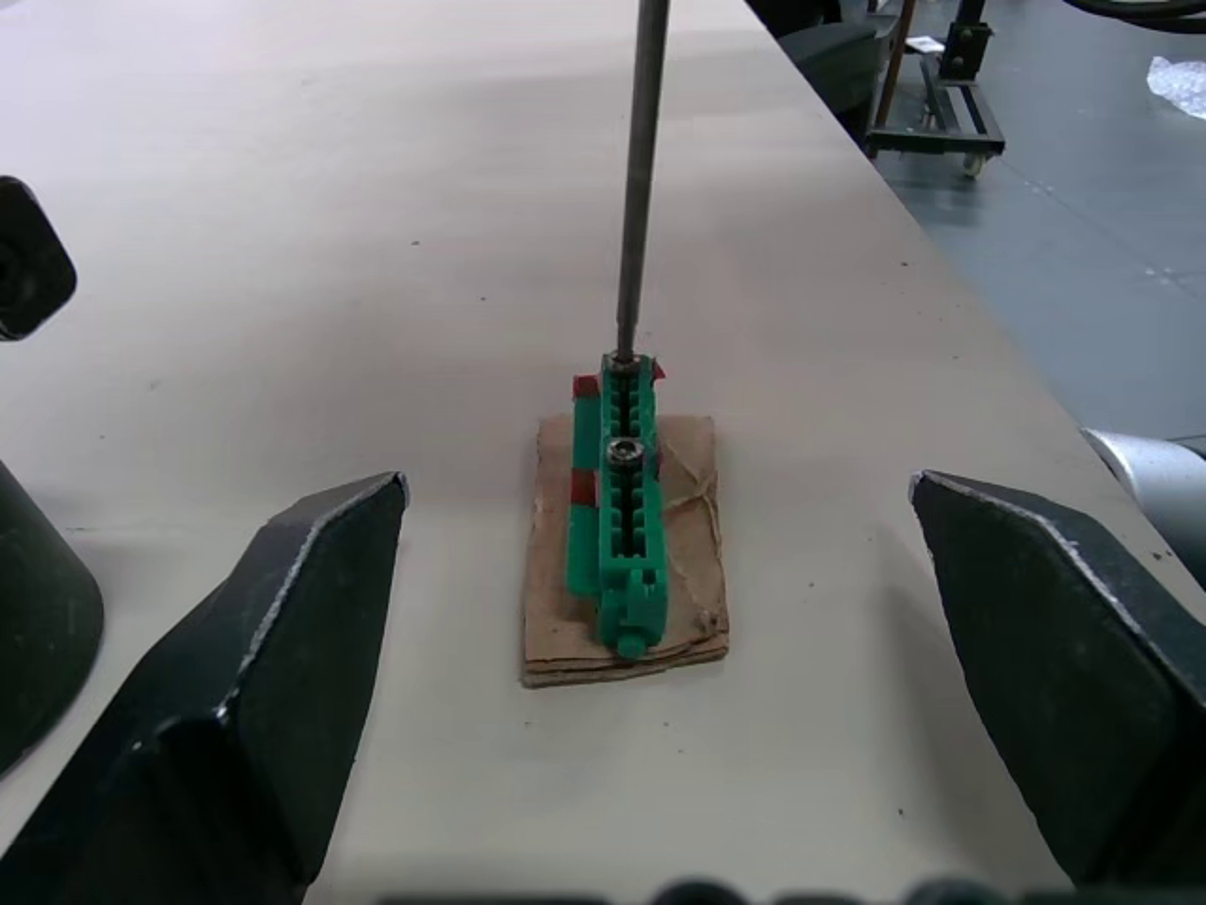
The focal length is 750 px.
Prompt: Tell me how far into the scene the green screw block at (617, 532) sits, measured from the camera. Give it in inches. Reply in plain English.
Response: Along the camera's viewing axis, the green screw block at (617, 532) is 3.7 inches out.

